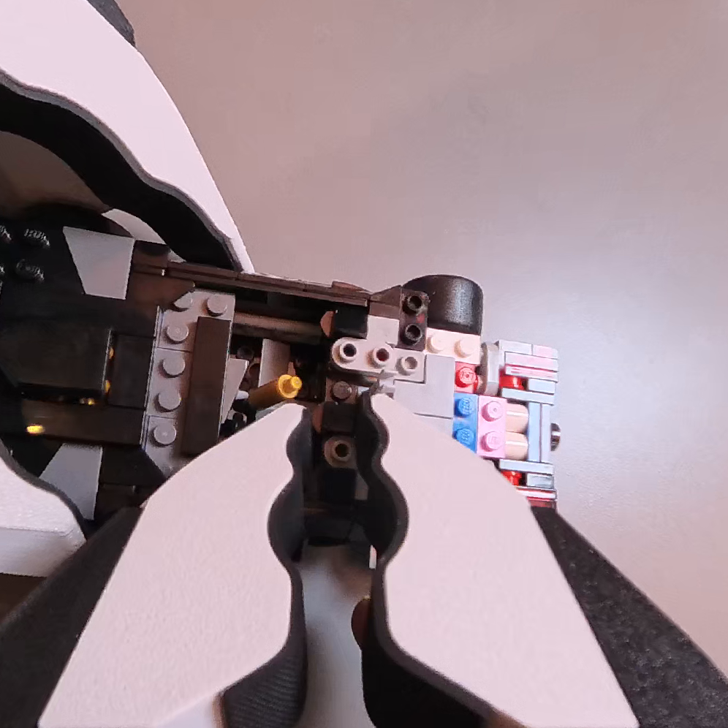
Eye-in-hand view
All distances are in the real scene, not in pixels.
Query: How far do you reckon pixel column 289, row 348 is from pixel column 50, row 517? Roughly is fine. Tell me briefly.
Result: Best guess: 7 cm.
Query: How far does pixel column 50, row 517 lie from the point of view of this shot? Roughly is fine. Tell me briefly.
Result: 10 cm from the camera.
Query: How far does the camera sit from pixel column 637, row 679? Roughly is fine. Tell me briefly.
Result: Around 7 cm.
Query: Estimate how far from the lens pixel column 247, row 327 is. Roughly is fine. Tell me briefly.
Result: 15 cm or so.
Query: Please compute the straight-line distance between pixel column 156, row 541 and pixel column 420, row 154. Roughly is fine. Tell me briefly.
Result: 16 cm
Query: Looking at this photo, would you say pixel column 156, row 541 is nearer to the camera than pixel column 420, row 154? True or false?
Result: true
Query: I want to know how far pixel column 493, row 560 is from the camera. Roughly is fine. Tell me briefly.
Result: It's 8 cm away.
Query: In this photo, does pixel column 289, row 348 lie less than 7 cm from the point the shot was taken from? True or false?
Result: false
